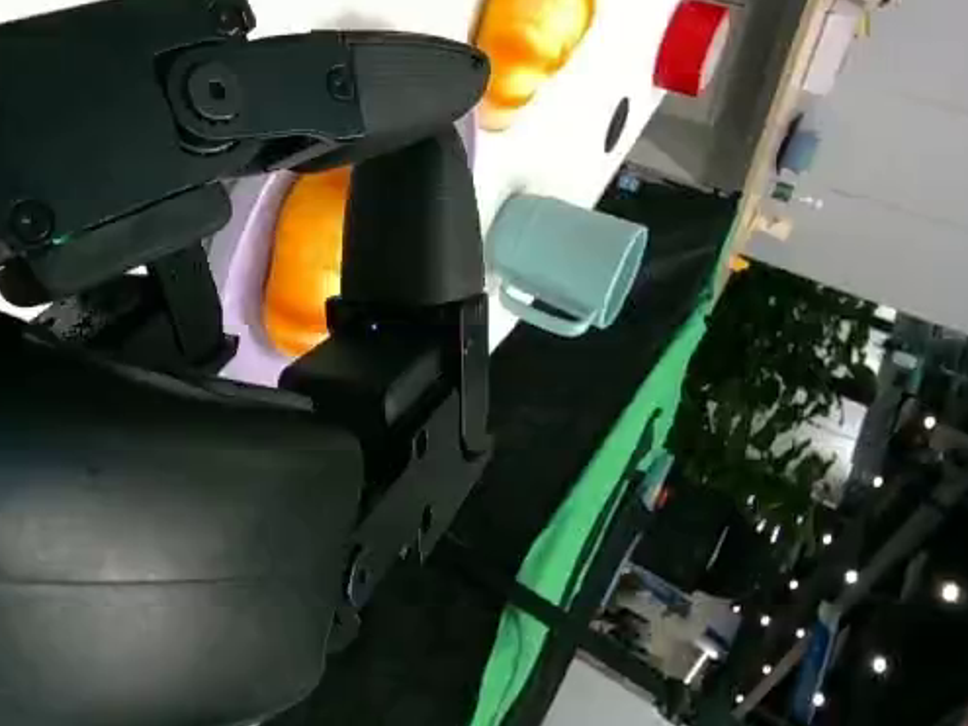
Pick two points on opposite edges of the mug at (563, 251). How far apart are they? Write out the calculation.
Physical span ≈ 8.9 cm
Opposite edges: (540, 327), (577, 207)
Apparent span = √((577 − 540)² + (327 − 207)²) = 126 px
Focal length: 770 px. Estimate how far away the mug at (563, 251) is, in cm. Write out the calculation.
Depth = focal length × physical span / apparent span = 770 × 8.9 / 126 = 54.4 cm
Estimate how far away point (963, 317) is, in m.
2.28
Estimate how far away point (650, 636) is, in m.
3.60
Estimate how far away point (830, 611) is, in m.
4.20
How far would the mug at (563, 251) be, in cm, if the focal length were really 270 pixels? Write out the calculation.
Depth = focal length × physical span / apparent span = 270 × 8.9 / 126 = 19.1 cm
